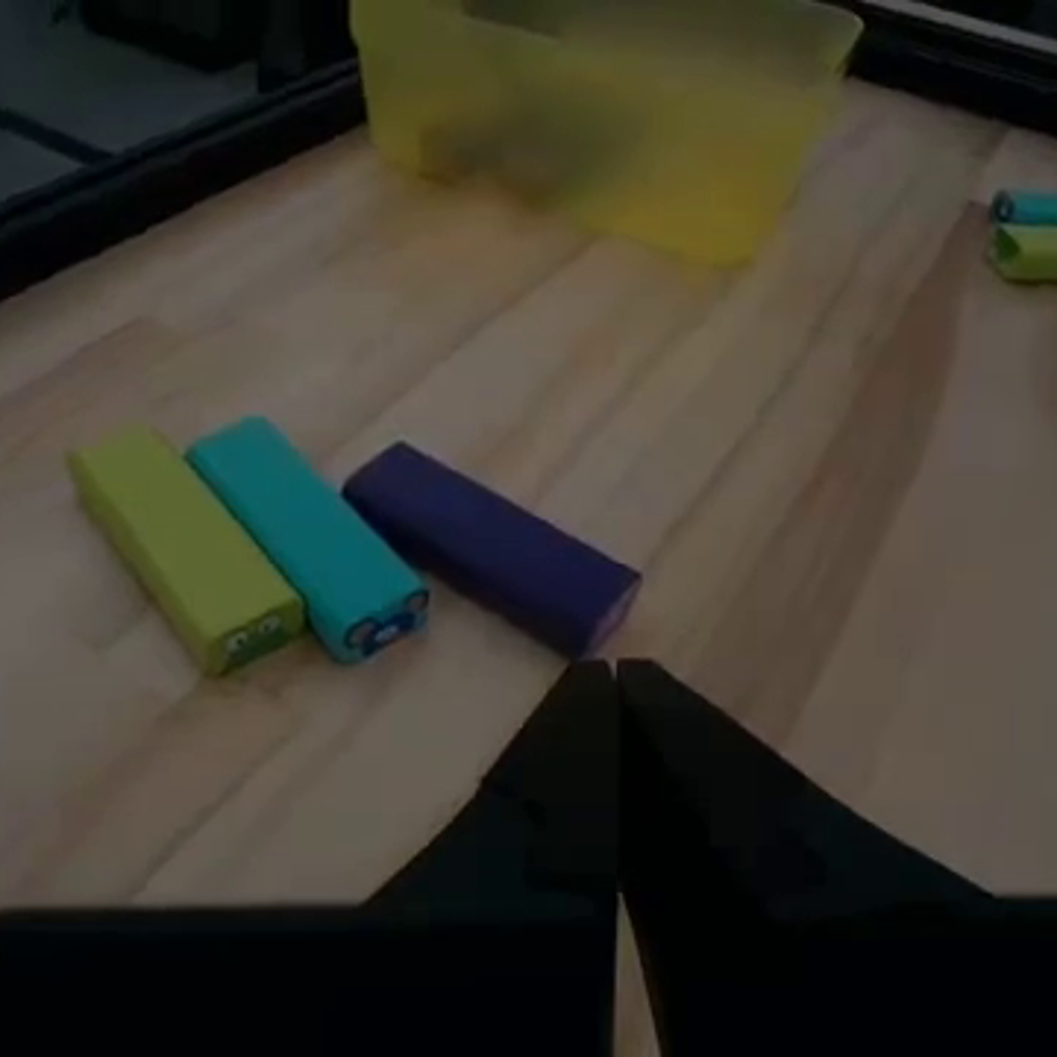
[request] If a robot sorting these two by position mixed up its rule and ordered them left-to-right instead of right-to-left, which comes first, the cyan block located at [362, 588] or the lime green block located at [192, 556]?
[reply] the lime green block
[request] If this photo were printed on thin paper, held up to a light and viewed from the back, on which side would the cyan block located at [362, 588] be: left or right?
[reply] right
